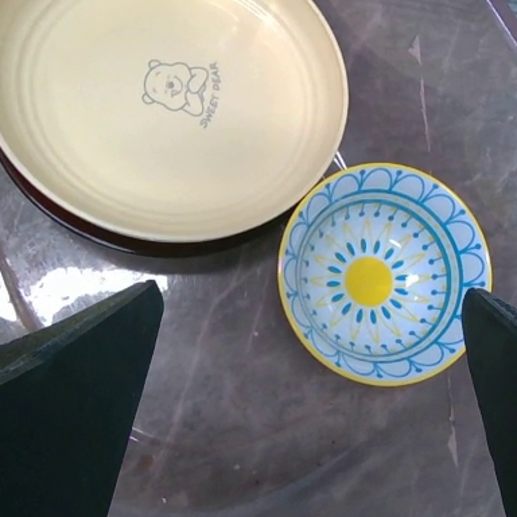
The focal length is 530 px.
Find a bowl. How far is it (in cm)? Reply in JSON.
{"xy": [381, 252], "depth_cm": 33.6}
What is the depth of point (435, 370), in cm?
28.0
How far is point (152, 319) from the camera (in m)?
0.145
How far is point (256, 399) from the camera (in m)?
0.329
